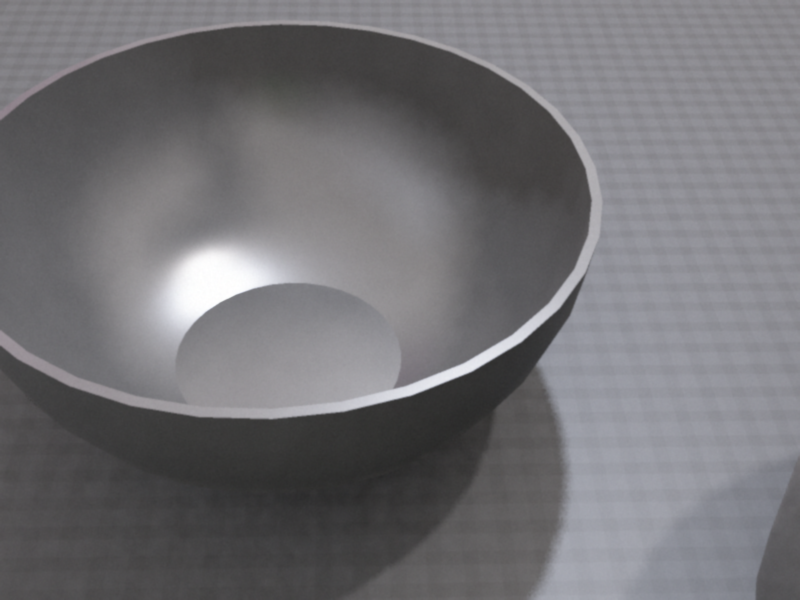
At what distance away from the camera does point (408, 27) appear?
21.26 inches

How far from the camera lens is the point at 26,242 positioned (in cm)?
33.9

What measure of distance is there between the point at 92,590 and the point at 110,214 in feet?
0.436

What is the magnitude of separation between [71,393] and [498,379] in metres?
0.103

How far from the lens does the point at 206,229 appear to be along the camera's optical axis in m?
0.390

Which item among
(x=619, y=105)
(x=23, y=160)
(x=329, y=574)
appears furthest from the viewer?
(x=619, y=105)

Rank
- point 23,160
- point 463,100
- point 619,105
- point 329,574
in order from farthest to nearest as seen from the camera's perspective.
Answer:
point 619,105, point 463,100, point 23,160, point 329,574

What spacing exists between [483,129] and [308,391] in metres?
0.107

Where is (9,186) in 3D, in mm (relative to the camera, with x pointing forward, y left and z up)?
(335, 122, 35)

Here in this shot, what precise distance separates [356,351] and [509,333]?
5.6 centimetres

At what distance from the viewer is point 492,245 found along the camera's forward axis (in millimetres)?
366

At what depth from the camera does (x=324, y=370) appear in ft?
1.169

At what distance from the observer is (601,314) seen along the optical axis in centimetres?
38.6

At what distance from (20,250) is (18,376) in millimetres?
83

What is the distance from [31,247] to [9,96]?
17.2 centimetres

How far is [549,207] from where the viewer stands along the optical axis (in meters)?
0.342

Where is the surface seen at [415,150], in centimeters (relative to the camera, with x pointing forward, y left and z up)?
(38.7, -0.6, 5.4)

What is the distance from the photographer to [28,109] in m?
0.340

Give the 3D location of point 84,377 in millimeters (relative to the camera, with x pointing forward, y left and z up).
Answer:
(330, 97, -24)

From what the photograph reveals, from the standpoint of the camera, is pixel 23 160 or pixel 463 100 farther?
pixel 463 100

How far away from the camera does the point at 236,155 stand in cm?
39.4

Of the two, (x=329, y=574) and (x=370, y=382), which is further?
(x=370, y=382)

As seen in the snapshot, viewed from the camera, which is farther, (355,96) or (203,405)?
(355,96)
